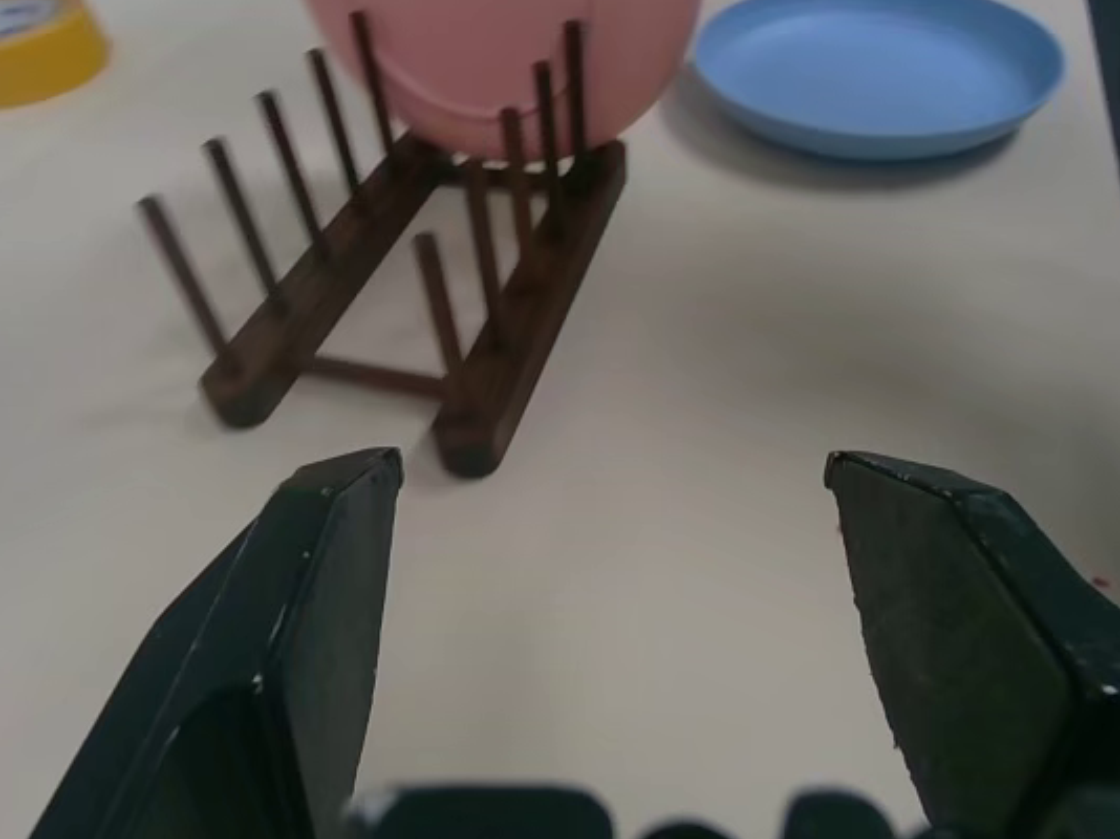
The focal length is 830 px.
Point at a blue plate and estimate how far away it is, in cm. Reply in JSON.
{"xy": [879, 63], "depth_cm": 46.1}
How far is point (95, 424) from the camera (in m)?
0.328
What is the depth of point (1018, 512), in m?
0.076
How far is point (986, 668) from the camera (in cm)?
6.9
